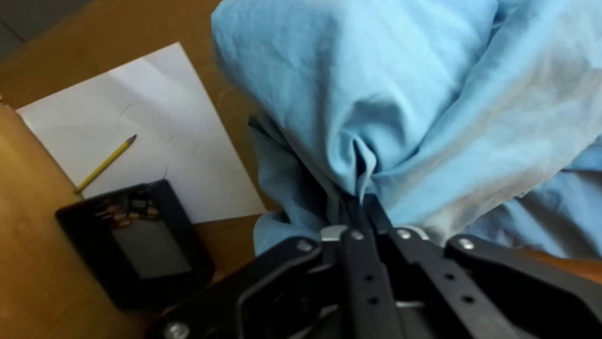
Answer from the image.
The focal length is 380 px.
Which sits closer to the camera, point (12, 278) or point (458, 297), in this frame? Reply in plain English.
In the comparison between point (12, 278) and point (458, 297), the closer to the camera is point (458, 297).

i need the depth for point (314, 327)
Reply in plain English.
The photo places point (314, 327) at a depth of 0.090 meters.

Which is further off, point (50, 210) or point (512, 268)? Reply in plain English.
Between point (50, 210) and point (512, 268), the object deeper in the scene is point (50, 210).

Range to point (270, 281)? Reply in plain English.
In camera coordinates, point (270, 281) has a depth of 0.103 meters.

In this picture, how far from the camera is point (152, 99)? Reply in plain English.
The range from the camera to point (152, 99) is 0.410 meters.

